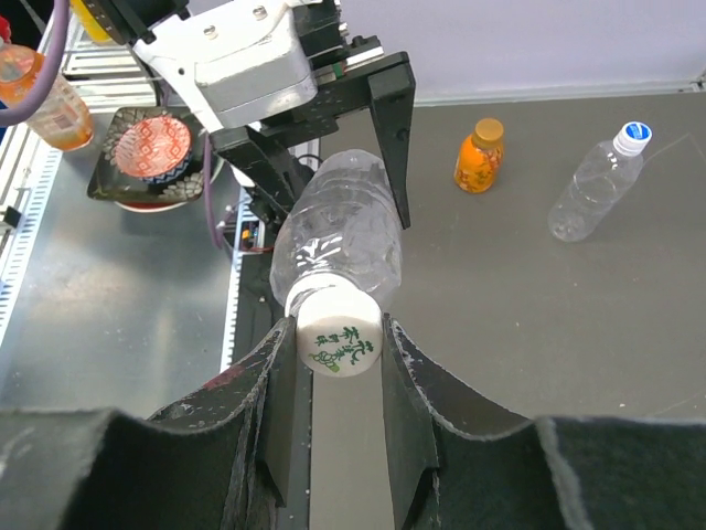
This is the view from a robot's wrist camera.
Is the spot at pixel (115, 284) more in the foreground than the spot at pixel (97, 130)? yes
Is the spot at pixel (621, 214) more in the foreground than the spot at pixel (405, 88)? no
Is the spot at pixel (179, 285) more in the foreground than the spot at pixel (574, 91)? yes
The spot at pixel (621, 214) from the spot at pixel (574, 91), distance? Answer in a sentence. Measured point to point, the spot at pixel (621, 214) and the spot at pixel (574, 91) are 27.2 centimeters apart.
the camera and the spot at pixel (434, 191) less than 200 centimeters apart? yes
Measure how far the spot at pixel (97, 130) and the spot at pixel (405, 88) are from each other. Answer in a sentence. In the real scene, the spot at pixel (97, 130) and the spot at pixel (405, 88) are separated by 78.4 centimeters, point to point.
